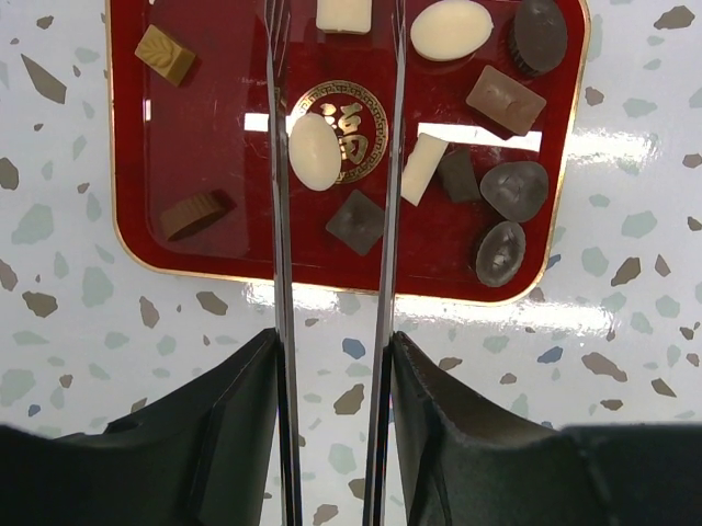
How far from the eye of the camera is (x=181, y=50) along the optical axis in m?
0.221

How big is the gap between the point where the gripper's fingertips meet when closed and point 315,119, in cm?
12.3

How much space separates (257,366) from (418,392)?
4.1cm

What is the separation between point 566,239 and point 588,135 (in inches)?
2.28

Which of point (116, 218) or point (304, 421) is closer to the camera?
point (116, 218)

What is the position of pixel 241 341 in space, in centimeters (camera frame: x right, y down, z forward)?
(-7.3, 4.7, 27.0)

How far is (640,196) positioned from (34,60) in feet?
1.150

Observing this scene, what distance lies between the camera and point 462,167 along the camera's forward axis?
0.695 ft

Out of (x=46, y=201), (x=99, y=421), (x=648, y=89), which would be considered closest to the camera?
(x=648, y=89)

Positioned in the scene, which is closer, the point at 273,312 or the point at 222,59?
the point at 222,59

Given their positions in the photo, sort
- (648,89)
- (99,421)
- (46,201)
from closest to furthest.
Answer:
1. (648,89)
2. (46,201)
3. (99,421)

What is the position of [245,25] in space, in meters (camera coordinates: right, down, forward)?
(-0.061, -0.130, 0.228)

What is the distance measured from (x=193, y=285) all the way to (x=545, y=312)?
214 mm

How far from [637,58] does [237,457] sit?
0.264m

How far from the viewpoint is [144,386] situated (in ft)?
0.921

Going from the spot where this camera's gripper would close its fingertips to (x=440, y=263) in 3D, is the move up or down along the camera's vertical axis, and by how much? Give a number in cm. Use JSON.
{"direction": "up", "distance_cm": 2.6}

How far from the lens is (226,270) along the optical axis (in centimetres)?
24.5

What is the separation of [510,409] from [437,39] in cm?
21.9

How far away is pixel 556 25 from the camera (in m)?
0.203

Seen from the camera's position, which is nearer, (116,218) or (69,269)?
(116,218)

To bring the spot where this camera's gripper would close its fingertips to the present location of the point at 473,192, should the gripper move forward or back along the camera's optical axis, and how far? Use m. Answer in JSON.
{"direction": "forward", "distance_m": 0.066}

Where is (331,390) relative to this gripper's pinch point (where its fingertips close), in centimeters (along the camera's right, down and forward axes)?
(-0.9, 5.5, 12.5)

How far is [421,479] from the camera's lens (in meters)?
0.077

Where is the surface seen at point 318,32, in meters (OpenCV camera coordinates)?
(-0.021, -0.125, 0.227)

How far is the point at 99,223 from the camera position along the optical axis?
259mm

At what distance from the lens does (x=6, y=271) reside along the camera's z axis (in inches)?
10.61

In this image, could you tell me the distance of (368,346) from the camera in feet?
0.871
